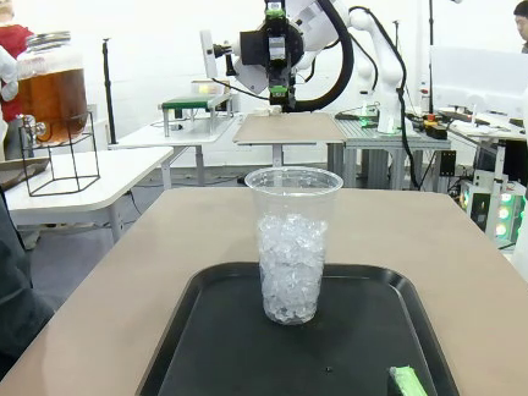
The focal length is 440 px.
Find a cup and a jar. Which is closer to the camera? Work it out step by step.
Cup: at (291, 246), depth ~ 40.5 cm
Jar: at (55, 86), depth ~ 85.1 cm
Compare the depths: 40.5 < 85.1
Closer: cup
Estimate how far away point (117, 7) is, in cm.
302.6
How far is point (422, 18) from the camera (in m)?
2.883
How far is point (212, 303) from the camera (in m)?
0.498
